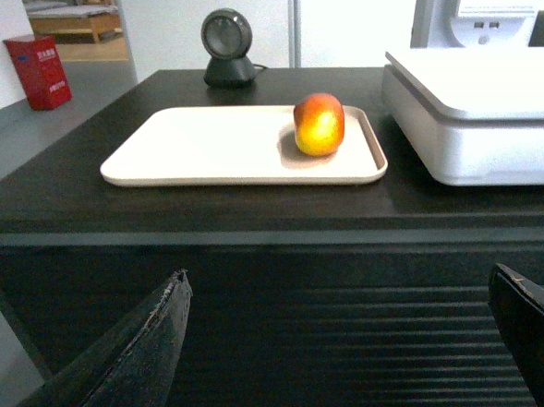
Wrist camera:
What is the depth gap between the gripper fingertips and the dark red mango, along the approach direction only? ~30.9 centimetres
